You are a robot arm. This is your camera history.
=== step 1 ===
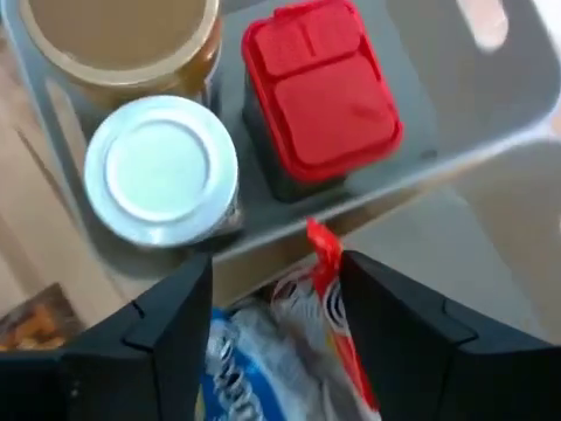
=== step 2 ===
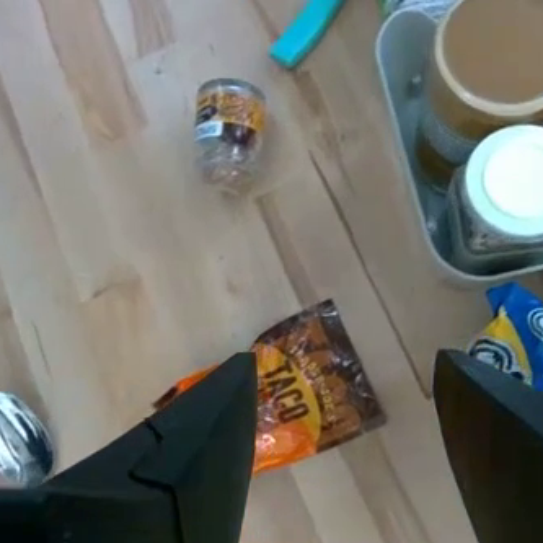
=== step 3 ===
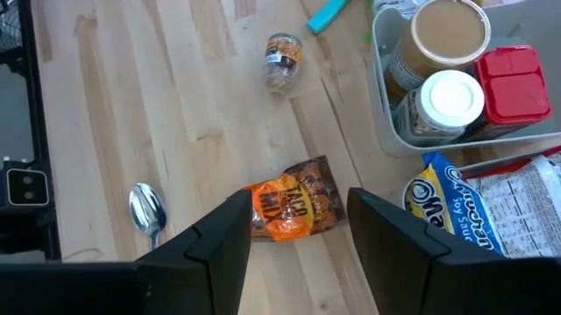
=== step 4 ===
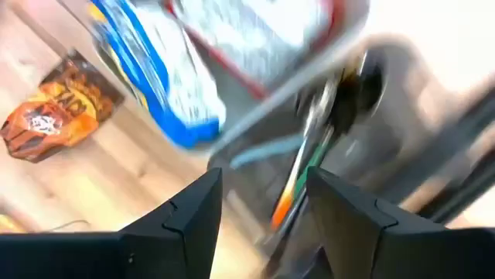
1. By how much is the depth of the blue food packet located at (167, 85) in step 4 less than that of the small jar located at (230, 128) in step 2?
5 inches
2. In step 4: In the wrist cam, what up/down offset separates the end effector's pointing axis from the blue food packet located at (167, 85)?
1 inch up
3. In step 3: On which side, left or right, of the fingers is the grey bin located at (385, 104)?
right
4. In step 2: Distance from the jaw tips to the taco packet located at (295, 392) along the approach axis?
7 inches
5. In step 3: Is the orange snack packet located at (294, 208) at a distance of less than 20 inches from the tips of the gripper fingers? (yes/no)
yes
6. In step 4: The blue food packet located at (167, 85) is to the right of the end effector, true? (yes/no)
no
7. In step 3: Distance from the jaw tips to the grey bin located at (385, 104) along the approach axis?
6 inches
